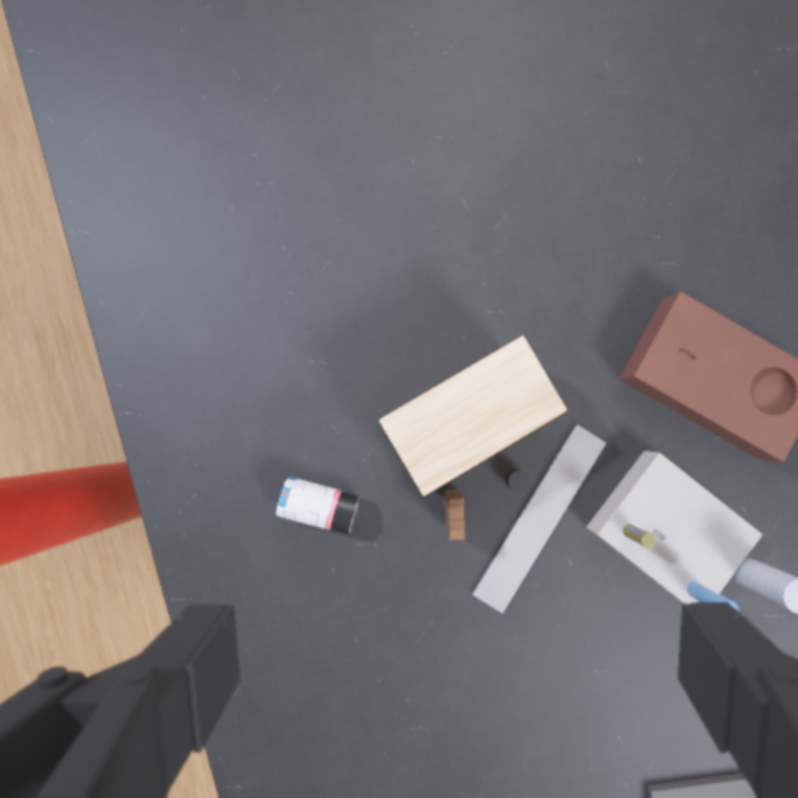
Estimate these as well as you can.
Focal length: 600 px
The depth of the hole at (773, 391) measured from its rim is 1.1 cm.
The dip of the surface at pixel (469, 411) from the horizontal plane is 0 degrees.
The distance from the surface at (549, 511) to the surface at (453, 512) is 10.3 cm.
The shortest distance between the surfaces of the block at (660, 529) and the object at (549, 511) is 2.5 cm.
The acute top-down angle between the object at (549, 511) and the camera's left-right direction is 58 degrees.
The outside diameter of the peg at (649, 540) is 1.2 cm.
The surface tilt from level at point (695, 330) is 0 degrees.
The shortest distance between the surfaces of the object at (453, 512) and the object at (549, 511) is 4.1 cm.
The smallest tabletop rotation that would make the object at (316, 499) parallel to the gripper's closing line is 16 degrees.
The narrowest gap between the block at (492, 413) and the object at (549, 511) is 3.2 cm.
